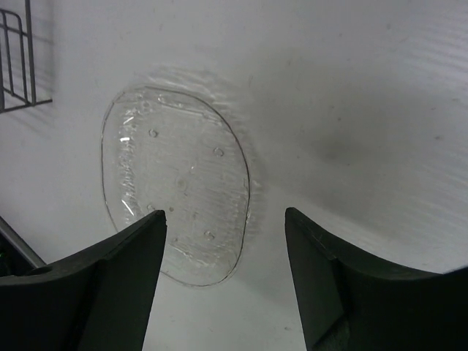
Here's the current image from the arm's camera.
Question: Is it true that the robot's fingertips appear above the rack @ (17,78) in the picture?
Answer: No.

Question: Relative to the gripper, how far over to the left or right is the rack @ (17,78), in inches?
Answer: My estimate is 9.3 inches left.

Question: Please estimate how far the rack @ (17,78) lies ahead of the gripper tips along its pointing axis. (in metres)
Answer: About 0.209 metres, forward only.

